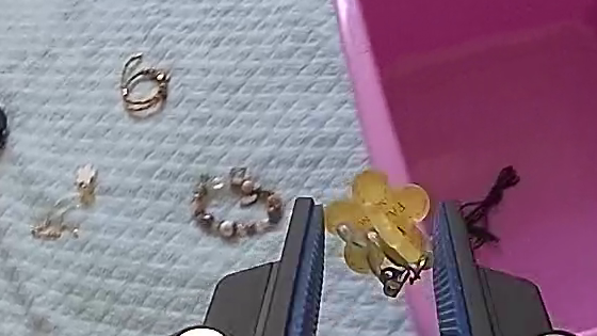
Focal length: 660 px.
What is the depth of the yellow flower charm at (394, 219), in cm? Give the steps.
Physical size ≈ 2.0 cm
Endpoints: (348, 265), (424, 191)
Size in pixels = √((424 - 348)² + (265 - 191)²) = 106 px
Depth = focal length · physical size / size in pixels = 660 · 2.0 / 106 = 12.5 cm
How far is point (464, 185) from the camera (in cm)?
49.4
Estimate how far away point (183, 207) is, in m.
0.508
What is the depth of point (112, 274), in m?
0.471
